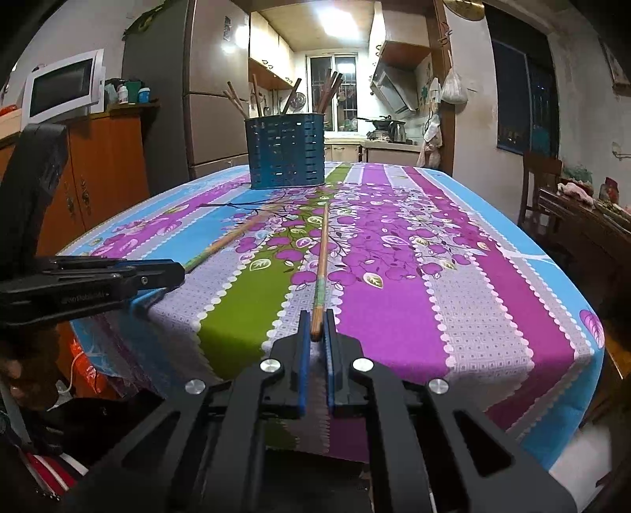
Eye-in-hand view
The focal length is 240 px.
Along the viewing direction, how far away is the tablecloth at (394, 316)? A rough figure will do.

approx. 14 cm

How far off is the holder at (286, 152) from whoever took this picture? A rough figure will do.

approx. 41 cm

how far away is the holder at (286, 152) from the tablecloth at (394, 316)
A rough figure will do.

approx. 37 cm

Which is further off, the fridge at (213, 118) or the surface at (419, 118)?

the surface at (419, 118)

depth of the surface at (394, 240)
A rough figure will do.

approx. 23 cm

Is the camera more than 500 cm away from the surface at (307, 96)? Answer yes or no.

no

